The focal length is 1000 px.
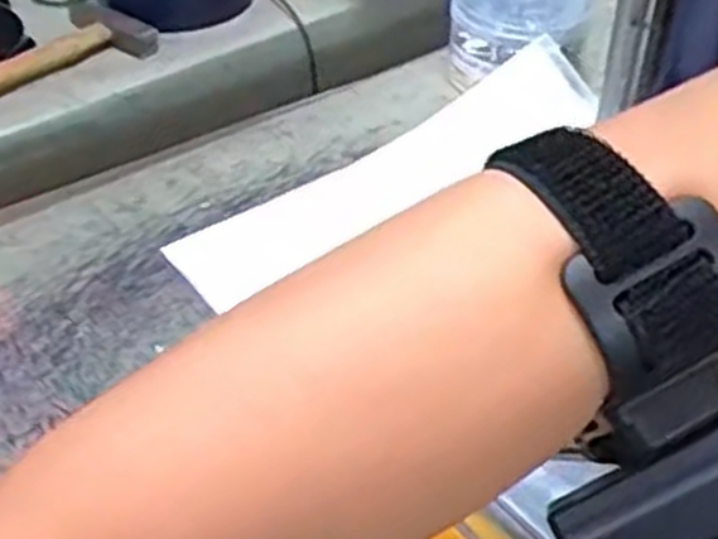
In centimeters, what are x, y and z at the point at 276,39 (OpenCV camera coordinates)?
(-6.6, -18.4, 79.8)

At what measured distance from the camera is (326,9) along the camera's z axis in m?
0.872

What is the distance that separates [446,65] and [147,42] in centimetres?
23.2

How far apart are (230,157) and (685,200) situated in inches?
19.05

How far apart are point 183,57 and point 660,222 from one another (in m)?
0.622

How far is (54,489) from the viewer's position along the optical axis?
7.99 inches

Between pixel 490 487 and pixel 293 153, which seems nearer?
pixel 490 487

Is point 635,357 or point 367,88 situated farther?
point 367,88

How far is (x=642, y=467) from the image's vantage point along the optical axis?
0.756 feet

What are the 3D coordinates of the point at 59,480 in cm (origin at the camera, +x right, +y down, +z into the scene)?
(-6.2, 4.4, 20.3)

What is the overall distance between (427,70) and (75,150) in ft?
0.880

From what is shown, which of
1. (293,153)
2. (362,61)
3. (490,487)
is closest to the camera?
(490,487)

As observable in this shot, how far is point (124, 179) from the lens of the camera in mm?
654

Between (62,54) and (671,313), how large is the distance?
2.049 feet

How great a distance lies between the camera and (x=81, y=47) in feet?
2.444

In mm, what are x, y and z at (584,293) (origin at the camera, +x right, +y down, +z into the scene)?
(46, 5, 209)

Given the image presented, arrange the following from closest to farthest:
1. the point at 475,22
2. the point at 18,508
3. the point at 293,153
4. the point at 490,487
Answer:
the point at 18,508 → the point at 490,487 → the point at 293,153 → the point at 475,22

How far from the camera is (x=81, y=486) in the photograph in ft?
0.659

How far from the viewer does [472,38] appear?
2.484 ft

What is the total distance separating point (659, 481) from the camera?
0.755 ft

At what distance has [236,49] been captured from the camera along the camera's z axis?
2.632 ft

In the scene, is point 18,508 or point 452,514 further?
point 452,514

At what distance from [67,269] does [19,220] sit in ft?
0.194
